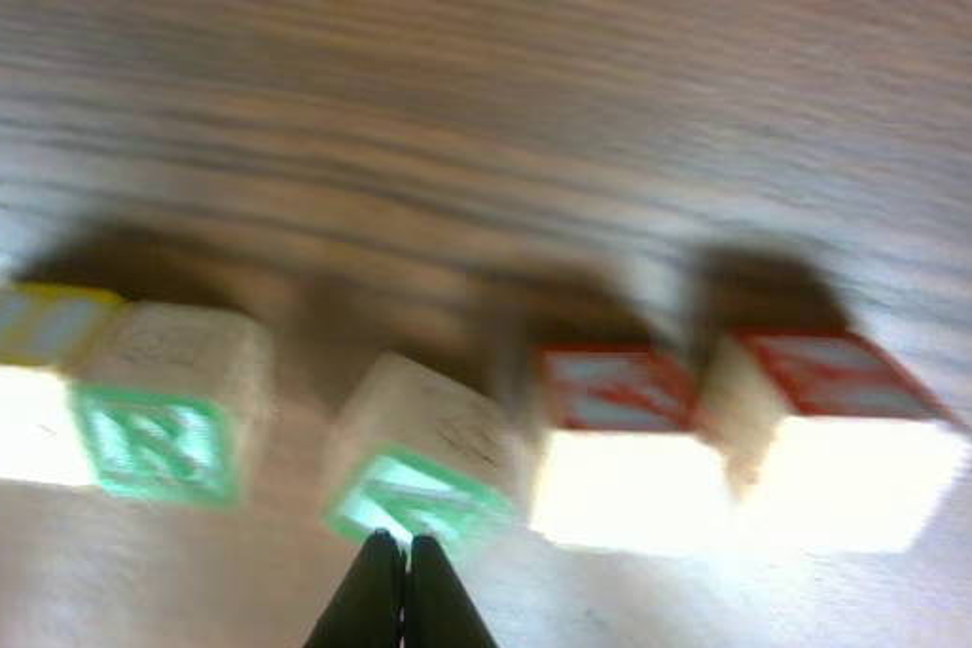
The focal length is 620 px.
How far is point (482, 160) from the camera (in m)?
0.118
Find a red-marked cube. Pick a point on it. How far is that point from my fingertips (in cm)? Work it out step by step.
Where the fingertips would meet: pixel (398, 564), depth ≈ 9.5 cm
Red-marked cube: pixel (630, 495), depth ≈ 12.4 cm
Forward = object depth - fingertip depth = 12.4 - 9.5 = 2.9 cm
Right of the fingertips ≈ 4.7 cm
Down from the fingertips ≈ -0.3 cm
Distance = √(forward² + right² + down²) = √(2.9² + 4.7² + (-0.3)²) = 5.5 cm
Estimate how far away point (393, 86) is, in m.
0.111
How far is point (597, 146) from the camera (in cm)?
11.5
